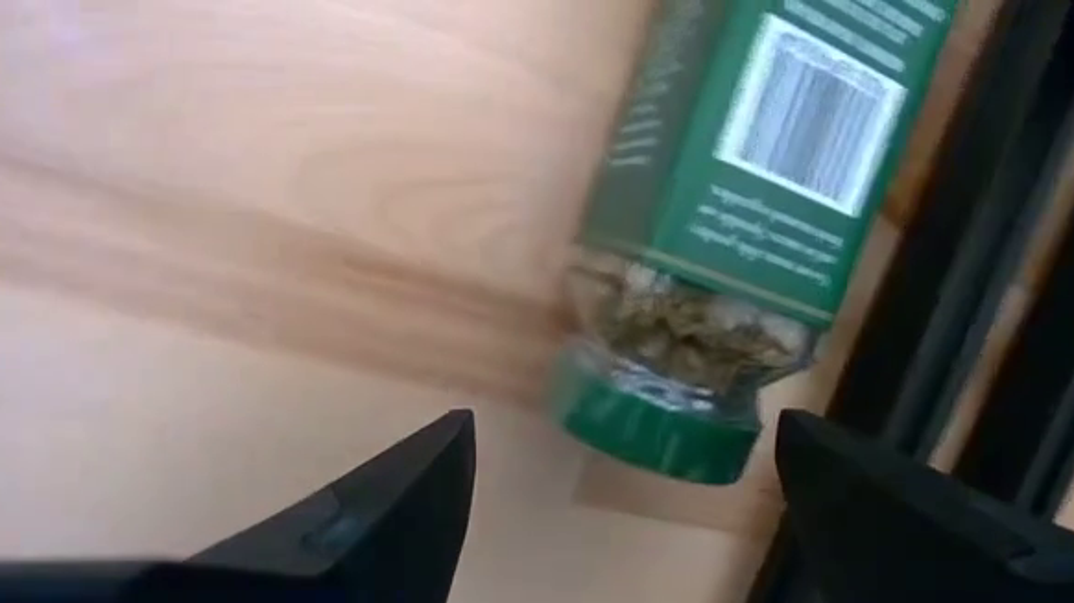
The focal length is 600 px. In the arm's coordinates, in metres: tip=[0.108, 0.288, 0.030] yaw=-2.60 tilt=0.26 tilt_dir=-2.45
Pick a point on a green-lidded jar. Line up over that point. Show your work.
Green-lidded jar: at (748, 203)
Where the gripper would land: (636, 430)
Offset right in the image: about 0.015 m
Offset up in the image: about 0.041 m
Image right, in the arm's axes = (cos(yaw), sin(yaw)) = (cos(-2.60), sin(-2.60)) = (-0.857, -0.516)
Image up, in the arm's axes = (-sin(yaw), cos(yaw)) = (0.516, -0.857)
Move = offset right * image right + offset up * image up = 0.015 * (-0.857, -0.516) + 0.041 * (0.516, -0.857) = (0.008, -0.043) m
Target = tip + move = (0.108, 0.288) + (0.008, -0.043) = (0.116, 0.245) m
Distance to move = sqrt(0.008^2 + (-0.043)^2) = 0.044 m
Lined up before the move (within 0.02 m)? 0.044 >= 0.02, so no
